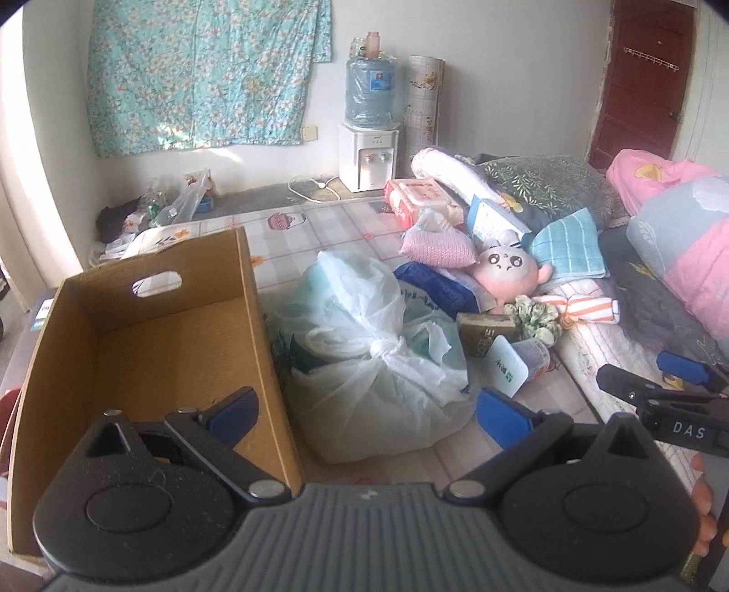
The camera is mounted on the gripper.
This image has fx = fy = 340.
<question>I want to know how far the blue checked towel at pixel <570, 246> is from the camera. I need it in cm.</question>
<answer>Relative to the camera, the blue checked towel at pixel <570, 246> sits at a depth of 45.2 cm.</answer>
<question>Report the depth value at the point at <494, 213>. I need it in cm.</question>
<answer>The estimated depth of the point at <494, 213> from the camera is 52.2 cm.</answer>
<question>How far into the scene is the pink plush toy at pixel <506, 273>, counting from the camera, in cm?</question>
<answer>In camera coordinates, the pink plush toy at pixel <506, 273> has a depth of 44.0 cm.</answer>
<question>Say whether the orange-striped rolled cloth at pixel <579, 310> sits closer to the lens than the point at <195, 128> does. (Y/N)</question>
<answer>Y</answer>
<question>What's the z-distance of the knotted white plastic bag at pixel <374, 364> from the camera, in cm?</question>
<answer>The camera sees the knotted white plastic bag at pixel <374, 364> at a depth of 30.5 cm.</answer>
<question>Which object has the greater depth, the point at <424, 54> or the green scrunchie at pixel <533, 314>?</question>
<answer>Comparing how far the point at <424, 54> and the green scrunchie at pixel <533, 314> are from the camera, the farther is the point at <424, 54>.</answer>
